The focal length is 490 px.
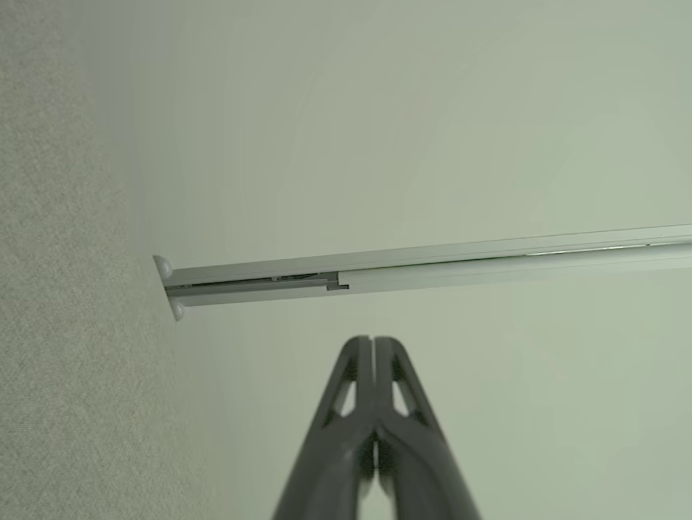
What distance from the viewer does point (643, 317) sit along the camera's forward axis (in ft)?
2.63

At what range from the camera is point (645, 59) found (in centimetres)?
63.7

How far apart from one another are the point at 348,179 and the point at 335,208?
0.05m

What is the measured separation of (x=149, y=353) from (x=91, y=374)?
83mm

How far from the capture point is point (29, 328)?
23.3 cm

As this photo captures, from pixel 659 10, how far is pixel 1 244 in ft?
2.42

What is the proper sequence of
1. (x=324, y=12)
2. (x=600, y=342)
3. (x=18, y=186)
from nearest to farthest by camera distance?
(x=18, y=186) → (x=324, y=12) → (x=600, y=342)

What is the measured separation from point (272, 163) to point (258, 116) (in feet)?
0.20

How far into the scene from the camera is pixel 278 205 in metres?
0.73

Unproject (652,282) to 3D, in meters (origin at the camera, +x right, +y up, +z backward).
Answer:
(0.510, -0.035, -0.774)

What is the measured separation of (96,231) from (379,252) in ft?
1.60

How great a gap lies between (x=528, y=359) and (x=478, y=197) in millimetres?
319

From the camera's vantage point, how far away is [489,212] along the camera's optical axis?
0.73 metres

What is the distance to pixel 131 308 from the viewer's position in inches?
13.63

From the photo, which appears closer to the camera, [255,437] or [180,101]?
[180,101]

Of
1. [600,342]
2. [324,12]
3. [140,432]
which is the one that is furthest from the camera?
[600,342]

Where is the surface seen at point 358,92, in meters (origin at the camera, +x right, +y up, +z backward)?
(0.019, 0.216, -0.663)

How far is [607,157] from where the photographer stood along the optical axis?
69.2cm

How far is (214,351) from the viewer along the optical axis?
2.719 ft

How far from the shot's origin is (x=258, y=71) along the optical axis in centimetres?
65.3

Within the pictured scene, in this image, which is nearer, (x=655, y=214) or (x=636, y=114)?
(x=636, y=114)

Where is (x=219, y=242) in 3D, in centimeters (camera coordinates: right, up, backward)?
(-18.6, 2.5, -75.2)

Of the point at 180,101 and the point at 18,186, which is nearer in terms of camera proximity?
the point at 18,186
